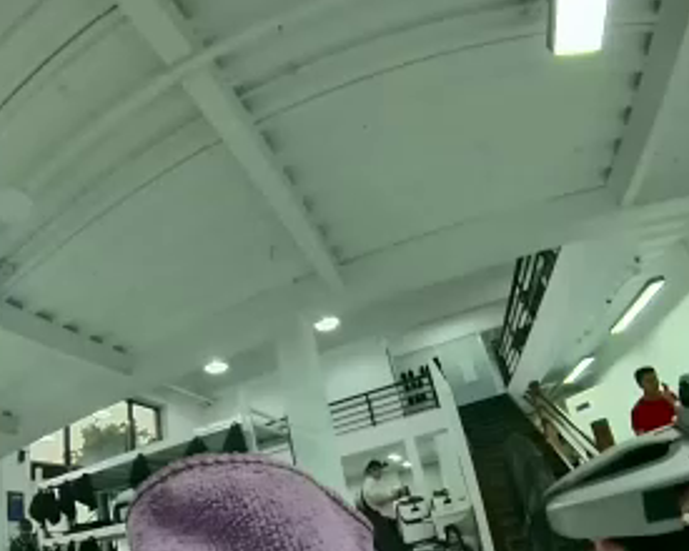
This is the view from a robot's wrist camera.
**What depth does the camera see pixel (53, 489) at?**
1.96 metres.

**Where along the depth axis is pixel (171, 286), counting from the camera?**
2.49 metres.

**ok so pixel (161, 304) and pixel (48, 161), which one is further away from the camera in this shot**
Pixel (161, 304).

